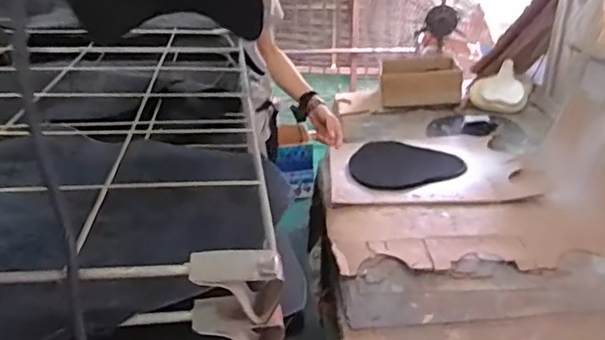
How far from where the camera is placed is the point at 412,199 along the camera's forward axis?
1633mm

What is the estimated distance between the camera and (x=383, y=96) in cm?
233.8

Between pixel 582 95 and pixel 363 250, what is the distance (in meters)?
0.92

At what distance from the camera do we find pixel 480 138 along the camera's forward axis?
2.01 meters

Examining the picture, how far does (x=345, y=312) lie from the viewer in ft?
4.06

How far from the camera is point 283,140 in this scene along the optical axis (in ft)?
7.41

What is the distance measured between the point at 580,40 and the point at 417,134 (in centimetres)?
66.3

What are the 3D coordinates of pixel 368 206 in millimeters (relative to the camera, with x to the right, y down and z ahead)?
(191, 105, 1602)

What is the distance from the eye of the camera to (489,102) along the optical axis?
225.3cm

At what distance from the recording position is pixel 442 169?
1817mm

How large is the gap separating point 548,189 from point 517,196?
89 mm

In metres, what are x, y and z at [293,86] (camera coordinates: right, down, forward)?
(-0.032, -0.287, 1.904)

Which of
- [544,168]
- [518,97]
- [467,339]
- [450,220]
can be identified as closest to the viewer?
[467,339]

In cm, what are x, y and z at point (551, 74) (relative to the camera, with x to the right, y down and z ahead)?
(102.3, -39.1, 228.1)

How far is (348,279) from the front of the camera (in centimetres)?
131.8

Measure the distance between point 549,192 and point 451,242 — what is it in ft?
1.35

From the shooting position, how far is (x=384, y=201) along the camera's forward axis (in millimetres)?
1630

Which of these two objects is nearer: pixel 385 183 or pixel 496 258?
pixel 496 258

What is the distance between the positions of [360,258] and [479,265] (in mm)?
284

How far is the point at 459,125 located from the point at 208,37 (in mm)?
1536

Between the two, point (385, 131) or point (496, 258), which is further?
point (385, 131)

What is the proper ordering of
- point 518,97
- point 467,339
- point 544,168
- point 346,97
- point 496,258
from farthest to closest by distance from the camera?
point 346,97 → point 518,97 → point 544,168 → point 496,258 → point 467,339

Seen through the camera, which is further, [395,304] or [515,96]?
[515,96]
